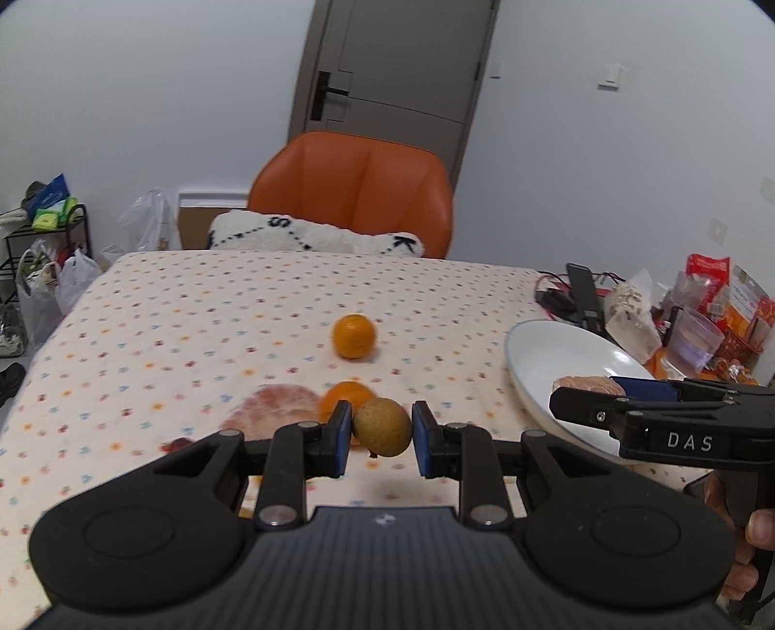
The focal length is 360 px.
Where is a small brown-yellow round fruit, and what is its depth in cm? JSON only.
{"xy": [380, 423], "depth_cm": 13.8}
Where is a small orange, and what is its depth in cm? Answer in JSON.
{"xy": [353, 335], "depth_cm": 30.5}
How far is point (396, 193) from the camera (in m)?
0.79
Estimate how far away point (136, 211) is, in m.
1.15
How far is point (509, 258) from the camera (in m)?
1.43
